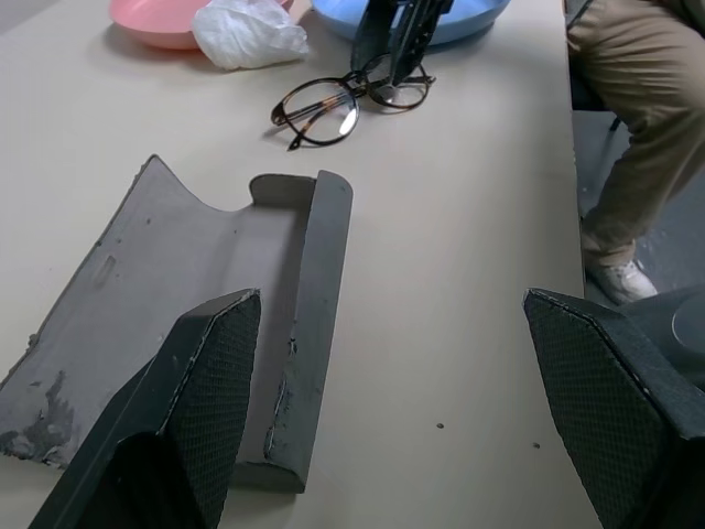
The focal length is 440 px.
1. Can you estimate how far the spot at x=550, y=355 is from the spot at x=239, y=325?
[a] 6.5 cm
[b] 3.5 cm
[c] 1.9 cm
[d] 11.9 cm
a
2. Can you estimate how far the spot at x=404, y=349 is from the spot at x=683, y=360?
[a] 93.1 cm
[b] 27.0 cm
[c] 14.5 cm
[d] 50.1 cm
b
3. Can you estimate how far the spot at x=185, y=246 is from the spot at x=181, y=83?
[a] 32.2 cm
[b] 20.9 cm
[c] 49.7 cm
b
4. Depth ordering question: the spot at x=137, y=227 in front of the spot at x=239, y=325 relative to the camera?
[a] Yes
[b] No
b
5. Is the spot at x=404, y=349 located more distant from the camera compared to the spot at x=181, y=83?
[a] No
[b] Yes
a
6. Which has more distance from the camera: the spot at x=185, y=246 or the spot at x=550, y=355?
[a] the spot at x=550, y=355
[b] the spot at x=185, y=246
b
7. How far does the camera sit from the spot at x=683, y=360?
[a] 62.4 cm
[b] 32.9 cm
b
